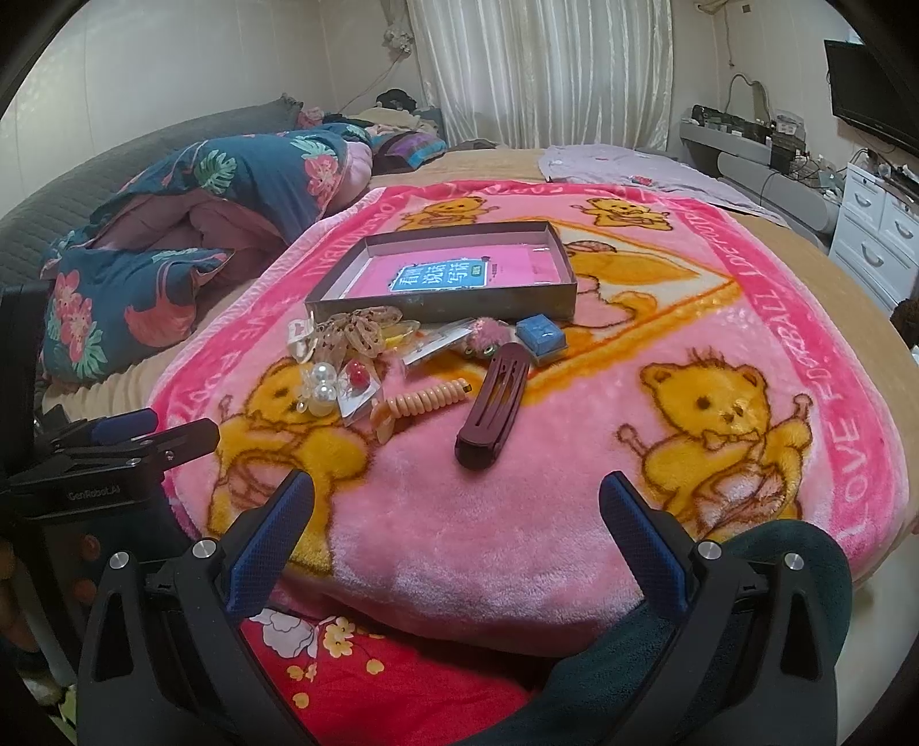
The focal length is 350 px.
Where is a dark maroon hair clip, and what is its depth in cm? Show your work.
Pixel: (493, 405)
Opposite edges: (476, 398), (516, 416)
Apparent size = sqrt((516 - 476)**2 + (416 - 398)**2) = 44 px
Actual size ~ 3.3 cm
Depth = focal length * actual size / apparent size = 350 * 3.3 / 44 = 26.2 cm
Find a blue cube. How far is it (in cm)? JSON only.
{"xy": [540, 338], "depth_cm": 29.2}
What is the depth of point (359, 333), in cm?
30.8
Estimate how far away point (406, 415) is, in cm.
27.2
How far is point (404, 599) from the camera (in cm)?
21.5
